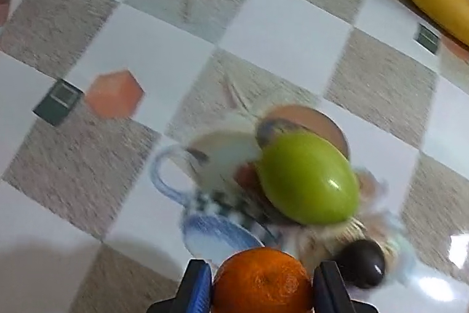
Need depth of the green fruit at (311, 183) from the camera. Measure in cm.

The image puts the green fruit at (311, 183) at a depth of 15.9 cm.

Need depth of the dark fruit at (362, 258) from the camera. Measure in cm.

The image puts the dark fruit at (362, 258) at a depth of 16.8 cm.

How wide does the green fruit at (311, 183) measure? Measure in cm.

The span of the green fruit at (311, 183) from edge to edge is 5.0 cm.

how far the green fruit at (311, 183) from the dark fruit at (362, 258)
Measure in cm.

As the crow flies, the green fruit at (311, 183) to the dark fruit at (362, 258) is 4.4 cm.

